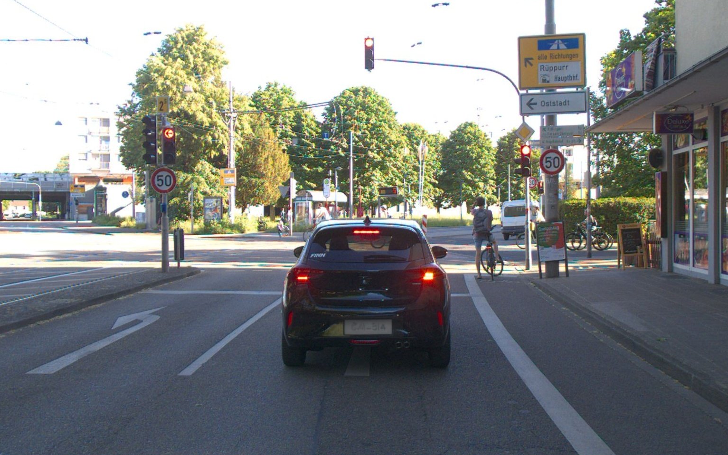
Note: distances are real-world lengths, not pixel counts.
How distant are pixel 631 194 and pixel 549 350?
36.2 meters

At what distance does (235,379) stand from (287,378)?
0.49 m

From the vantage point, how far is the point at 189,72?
2314 inches

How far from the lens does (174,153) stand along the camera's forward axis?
202 feet

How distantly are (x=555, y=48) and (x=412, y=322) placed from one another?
12.1 metres

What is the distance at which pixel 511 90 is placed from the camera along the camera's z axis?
58.6 feet

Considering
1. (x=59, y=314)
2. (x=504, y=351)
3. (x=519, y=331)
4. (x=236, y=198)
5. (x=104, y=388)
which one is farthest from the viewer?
(x=236, y=198)

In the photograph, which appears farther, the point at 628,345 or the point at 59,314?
the point at 59,314

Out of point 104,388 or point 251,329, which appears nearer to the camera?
point 104,388

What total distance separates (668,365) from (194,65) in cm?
5525

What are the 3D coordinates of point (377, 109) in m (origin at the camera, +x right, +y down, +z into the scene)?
(1.38, -11.09, 75.14)

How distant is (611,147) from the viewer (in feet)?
131

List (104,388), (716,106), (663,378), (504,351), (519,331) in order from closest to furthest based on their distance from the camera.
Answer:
1. (104,388)
2. (663,378)
3. (504,351)
4. (519,331)
5. (716,106)

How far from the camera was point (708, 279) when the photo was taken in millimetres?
14321

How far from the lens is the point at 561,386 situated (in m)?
6.91

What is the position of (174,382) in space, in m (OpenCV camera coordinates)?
(-1.70, 1.33, 6.98)

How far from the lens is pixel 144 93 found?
6026 cm

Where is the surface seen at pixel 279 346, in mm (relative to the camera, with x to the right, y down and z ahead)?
(-972, 1314, 8958)

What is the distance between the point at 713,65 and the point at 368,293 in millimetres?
6136

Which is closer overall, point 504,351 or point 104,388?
point 104,388

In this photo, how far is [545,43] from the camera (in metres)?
17.6

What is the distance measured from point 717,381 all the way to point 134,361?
5.55 metres

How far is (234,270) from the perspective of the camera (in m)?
20.2
